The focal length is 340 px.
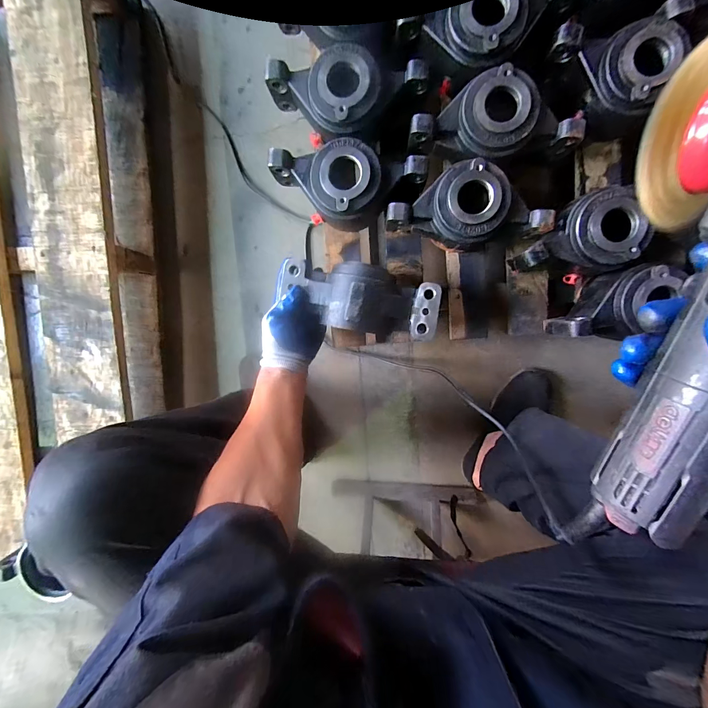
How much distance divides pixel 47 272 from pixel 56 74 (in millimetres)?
327

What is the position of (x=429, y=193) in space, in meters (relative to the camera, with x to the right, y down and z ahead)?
(0.108, -0.227, 0.483)

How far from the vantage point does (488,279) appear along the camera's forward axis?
56.9 cm

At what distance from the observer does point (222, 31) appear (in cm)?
65.3

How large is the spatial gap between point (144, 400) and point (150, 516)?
0.508 m

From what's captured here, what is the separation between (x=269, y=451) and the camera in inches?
14.59

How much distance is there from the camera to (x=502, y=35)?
0.439m

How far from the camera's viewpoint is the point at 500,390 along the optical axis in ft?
2.224

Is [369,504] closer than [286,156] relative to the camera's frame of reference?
No

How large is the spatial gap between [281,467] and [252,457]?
32mm

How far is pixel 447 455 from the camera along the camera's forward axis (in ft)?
2.331

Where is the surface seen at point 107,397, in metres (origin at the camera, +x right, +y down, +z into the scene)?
(-0.454, 0.081, 0.628)

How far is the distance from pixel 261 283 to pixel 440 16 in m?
0.500

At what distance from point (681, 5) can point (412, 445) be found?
0.758 m

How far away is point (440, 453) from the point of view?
0.714m

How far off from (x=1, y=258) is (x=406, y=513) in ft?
3.079

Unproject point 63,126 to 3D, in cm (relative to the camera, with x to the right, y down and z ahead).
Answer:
(-48.9, -38.4, 57.4)

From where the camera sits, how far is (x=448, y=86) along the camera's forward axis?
1.670 feet

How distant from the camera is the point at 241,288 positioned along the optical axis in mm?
704

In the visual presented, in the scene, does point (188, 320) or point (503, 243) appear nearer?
point (503, 243)

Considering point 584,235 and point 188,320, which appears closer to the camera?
point 584,235
